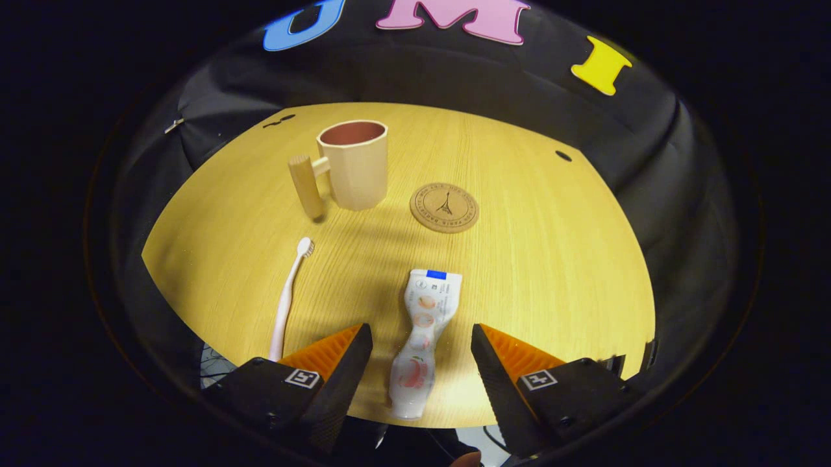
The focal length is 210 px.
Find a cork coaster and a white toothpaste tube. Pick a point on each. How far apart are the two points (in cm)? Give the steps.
Cork coaster: at (443, 205), depth ~ 27.4 cm
White toothpaste tube: at (434, 287), depth ~ 17.6 cm
Difference in the image plane ~ 10.1 cm
Depth difference = 27.4 - 17.6 = 9.8 cm
Distance = sqrt(difference in the image plane**2 + depth difference**2) = sqrt(10.1**2 + 9.8**2) = 14.1 cm
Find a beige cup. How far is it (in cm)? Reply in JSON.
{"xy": [353, 140], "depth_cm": 22.9}
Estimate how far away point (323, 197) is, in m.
0.272
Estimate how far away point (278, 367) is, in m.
0.064
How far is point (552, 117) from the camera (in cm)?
42.6
